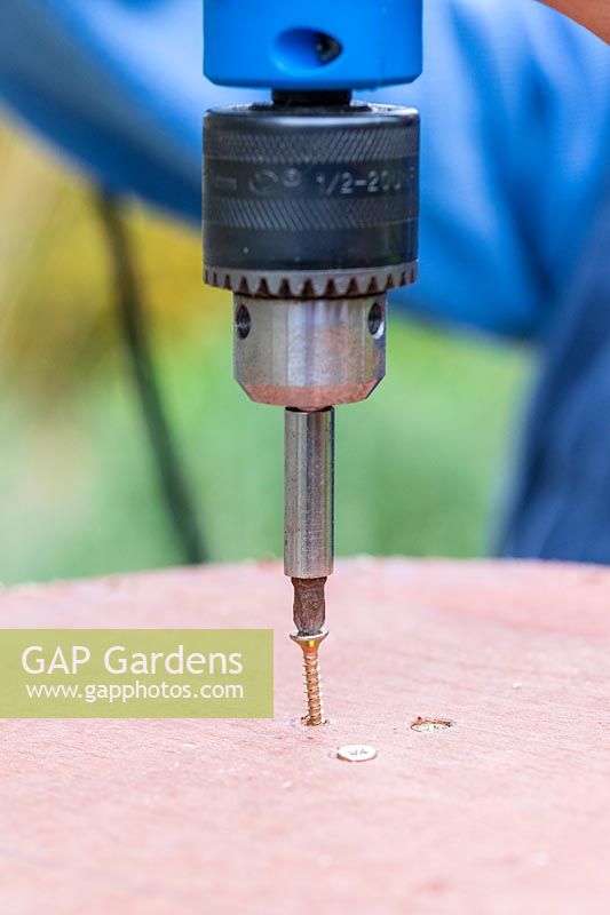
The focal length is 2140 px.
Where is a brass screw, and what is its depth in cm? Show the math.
Position in the image: (311, 675)
Endpoints: (309, 636), (315, 725)
Span in pixels = √((315 − 309)² + (725 − 636)²) = 89 px
Real span ≈ 1.9 cm
Depth = focal length × real span / span in pixels = 2140 × 1.9 / 89 = 45.7 cm
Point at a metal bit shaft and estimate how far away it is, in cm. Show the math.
Position in the image: (309, 495)
Endpoints: (298, 623), (309, 413)
Span in pixels = √((309 − 298)² + (623 − 413)²) = 210 px
Real span ≈ 4.3 cm
Depth = focal length × real span / span in pixels = 2140 × 4.3 / 210 = 43.8 cm
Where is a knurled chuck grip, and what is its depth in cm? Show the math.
Position in the image: (310, 239)
Endpoints: (306, 408), (313, 97)
Span in pixels = √((313 − 306)² + (408 − 97)²) = 311 px
Real span ≈ 6.1 cm
Depth = focal length × real span / span in pixels = 2140 × 6.1 / 311 = 42.0 cm
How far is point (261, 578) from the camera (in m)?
0.608
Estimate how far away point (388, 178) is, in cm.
41.8
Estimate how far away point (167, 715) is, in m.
0.480
